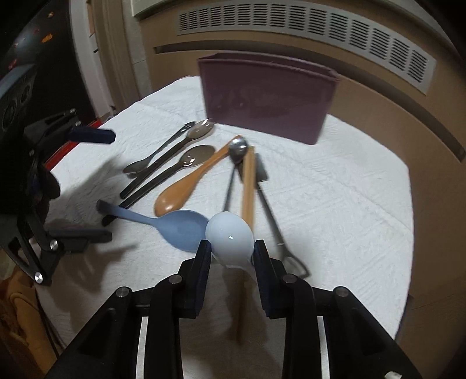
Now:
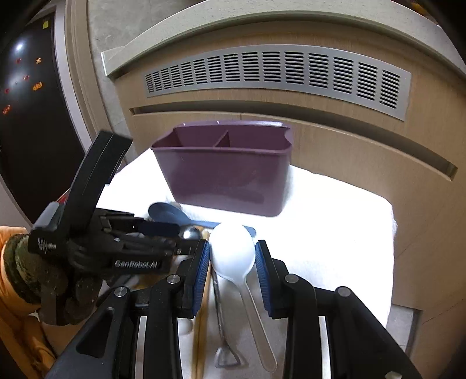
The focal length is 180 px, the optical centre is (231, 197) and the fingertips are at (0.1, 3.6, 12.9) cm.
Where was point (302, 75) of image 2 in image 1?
[344, 34]
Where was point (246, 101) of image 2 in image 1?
[286, 46]
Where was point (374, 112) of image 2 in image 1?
[401, 80]
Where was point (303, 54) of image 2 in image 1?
[348, 18]
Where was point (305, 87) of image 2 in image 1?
[345, 45]
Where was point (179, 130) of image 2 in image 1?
[223, 55]
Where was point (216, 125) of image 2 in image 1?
[262, 55]
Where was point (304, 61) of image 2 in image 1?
[347, 24]
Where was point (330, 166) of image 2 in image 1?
[357, 117]
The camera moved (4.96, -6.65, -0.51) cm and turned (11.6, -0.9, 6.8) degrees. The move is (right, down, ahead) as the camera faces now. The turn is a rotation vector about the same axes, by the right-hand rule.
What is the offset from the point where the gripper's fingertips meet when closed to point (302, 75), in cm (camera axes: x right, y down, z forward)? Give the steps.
In image 1: (344, 34)
Lens distortion: too large to triangulate
Depth by eye: about 20.7 cm
Right of the camera: about 10.6 cm
Down from the camera: about -18.2 cm
From the fingertips = (right, down, depth) - fingertips = (10.6, -18.2, 20.7) - (0.1, 3.6, 12.9) = (10.5, -21.8, 7.8) cm
Between the fingers? no
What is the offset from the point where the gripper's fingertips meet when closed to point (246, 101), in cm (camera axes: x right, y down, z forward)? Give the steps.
In image 1: (286, 46)
Lens distortion: too large to triangulate
Depth by eye: about 29.3 cm
Right of the camera: about 2.7 cm
Down from the camera: about -17.5 cm
From the fingertips = (right, down, depth) - fingertips = (2.7, -17.5, 29.3) - (0.1, 3.6, 12.9) = (2.6, -21.1, 16.4) cm
Between the fingers? no
